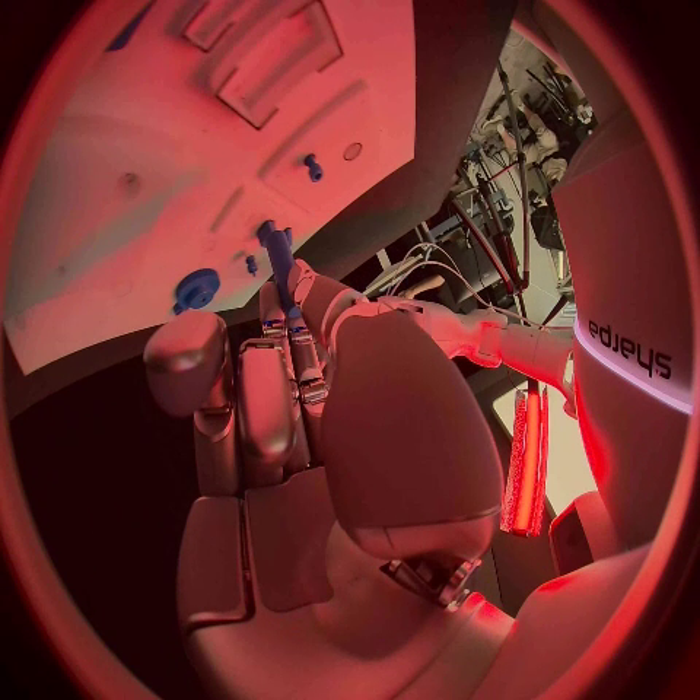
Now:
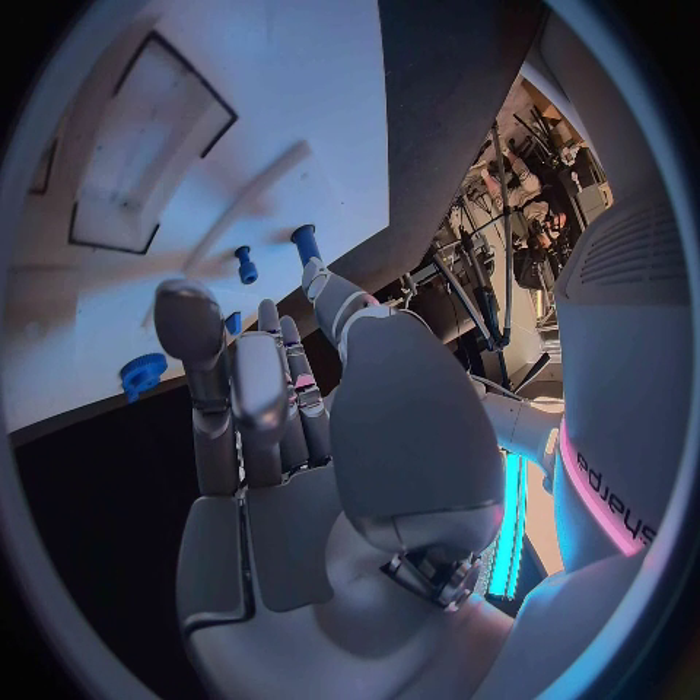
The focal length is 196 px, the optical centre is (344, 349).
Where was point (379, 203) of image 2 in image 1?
[408, 135]
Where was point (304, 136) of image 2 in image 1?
[363, 76]
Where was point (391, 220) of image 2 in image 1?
[415, 153]
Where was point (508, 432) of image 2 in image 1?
[529, 357]
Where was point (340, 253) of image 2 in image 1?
[374, 180]
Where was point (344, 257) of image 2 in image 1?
[377, 186]
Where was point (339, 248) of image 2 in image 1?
[374, 176]
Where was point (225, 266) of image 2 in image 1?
[294, 171]
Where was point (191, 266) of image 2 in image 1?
[271, 165]
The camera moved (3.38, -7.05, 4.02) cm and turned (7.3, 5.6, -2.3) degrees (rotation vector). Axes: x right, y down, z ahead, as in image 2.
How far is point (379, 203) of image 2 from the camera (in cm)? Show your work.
Match in image 1: (408, 135)
Lens distortion: too large to triangulate
Estimated depth ≈ 18.6 cm
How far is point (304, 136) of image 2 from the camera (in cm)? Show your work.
Match in image 1: (363, 76)
Lens distortion: too large to triangulate
Estimated depth ≈ 8.2 cm
